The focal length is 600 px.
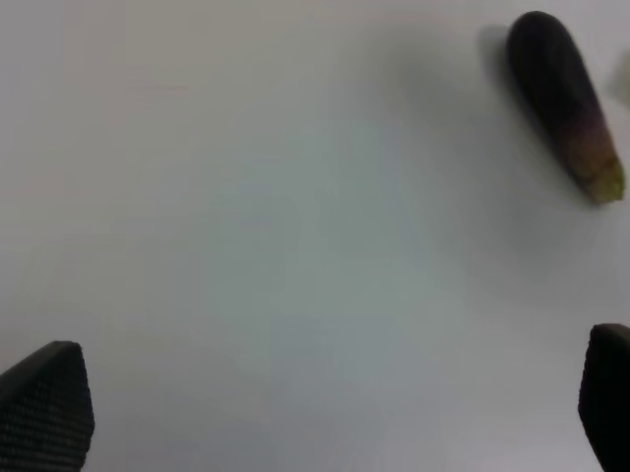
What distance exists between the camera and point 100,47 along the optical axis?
40.0 cm

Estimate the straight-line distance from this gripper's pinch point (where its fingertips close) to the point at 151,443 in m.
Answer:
0.235

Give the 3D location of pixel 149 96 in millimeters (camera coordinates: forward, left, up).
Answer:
(394, 110, 92)

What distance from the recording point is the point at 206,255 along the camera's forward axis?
0.363m

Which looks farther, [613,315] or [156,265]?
[613,315]

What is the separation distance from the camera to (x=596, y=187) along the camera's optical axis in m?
0.426

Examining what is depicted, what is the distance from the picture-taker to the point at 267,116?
406 millimetres

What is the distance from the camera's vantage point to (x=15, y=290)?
1.094 ft

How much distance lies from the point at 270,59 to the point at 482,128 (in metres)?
0.161

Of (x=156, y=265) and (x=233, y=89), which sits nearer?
(x=156, y=265)

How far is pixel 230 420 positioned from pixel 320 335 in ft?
0.231

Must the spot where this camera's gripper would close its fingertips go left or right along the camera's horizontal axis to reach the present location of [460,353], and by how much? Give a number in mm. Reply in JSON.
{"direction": "right", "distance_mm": 85}

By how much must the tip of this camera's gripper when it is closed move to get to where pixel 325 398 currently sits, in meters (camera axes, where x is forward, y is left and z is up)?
(0.228, -0.001, -0.066)

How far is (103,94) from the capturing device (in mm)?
388

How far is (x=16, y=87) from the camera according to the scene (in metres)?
0.378

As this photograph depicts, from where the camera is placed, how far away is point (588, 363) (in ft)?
0.388

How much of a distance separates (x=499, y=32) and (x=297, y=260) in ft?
0.841

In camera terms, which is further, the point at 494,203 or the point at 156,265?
the point at 494,203

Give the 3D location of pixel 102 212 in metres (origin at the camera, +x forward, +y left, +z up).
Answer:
(0.359, 0.128, 0.014)

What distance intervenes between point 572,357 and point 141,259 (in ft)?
0.914

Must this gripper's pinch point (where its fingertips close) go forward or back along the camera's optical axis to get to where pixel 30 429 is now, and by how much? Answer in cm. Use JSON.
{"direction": "back", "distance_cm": 2.1}

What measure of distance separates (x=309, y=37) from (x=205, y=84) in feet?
0.286

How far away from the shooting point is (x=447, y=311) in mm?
384

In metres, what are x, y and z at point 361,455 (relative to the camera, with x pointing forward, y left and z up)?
(0.341, -0.025, -0.124)

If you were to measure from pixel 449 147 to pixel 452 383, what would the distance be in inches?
6.48
